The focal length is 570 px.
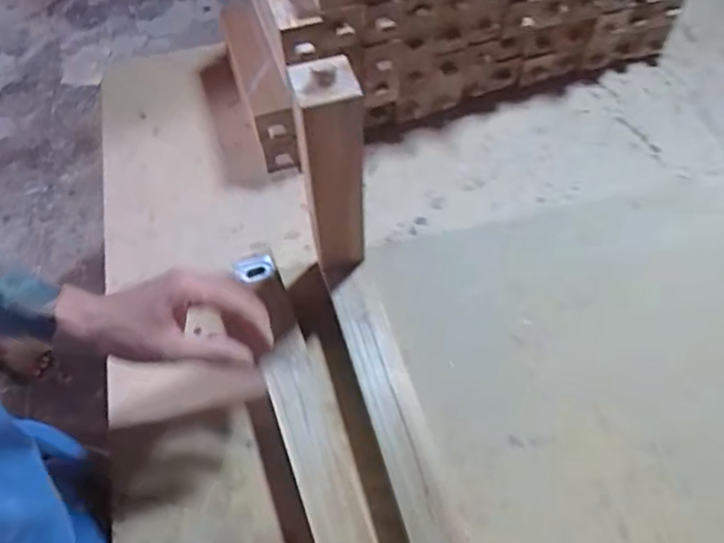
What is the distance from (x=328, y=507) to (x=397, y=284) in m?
0.25

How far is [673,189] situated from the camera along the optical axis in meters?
0.68

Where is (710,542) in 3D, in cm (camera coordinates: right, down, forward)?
(29.7, 23.1, 48.5)

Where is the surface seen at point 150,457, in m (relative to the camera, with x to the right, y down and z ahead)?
(-0.197, 0.174, 0.532)

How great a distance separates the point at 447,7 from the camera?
24.60 inches

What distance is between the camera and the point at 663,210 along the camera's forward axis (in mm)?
666

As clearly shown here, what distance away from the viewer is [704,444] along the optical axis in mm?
527

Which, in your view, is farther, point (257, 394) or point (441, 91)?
point (441, 91)

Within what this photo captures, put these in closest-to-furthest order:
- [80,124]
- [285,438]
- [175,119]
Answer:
[285,438]
[175,119]
[80,124]

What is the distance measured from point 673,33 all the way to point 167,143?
69.2 centimetres

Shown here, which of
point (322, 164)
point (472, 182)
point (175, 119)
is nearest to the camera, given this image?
point (322, 164)

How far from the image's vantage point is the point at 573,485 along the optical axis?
1.704ft

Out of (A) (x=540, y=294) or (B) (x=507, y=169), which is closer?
(A) (x=540, y=294)

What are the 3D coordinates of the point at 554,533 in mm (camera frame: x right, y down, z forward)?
(166, 227, 492)

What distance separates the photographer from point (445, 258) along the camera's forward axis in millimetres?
635

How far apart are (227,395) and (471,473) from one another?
0.24 metres

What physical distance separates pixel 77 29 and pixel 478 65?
2202mm

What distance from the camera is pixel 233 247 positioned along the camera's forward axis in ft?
2.17

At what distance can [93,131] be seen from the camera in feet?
7.03

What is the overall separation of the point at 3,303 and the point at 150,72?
1.729ft

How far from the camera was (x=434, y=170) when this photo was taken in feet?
2.31

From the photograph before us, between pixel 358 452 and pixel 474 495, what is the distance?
0.11 meters

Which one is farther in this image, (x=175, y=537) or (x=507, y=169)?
(x=507, y=169)
